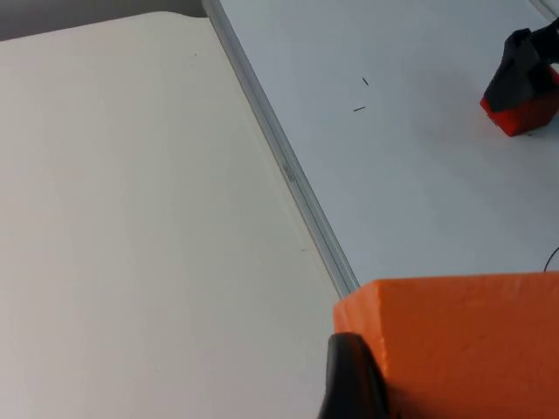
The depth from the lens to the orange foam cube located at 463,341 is 10.8 cm.
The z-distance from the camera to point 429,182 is 50.3 cm.
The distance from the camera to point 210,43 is 61.7 cm.
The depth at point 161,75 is 58.3 cm.
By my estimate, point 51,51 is 59.8 cm from the camera.
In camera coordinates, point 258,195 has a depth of 49.6 cm.
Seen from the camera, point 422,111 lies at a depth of 55.5 cm.
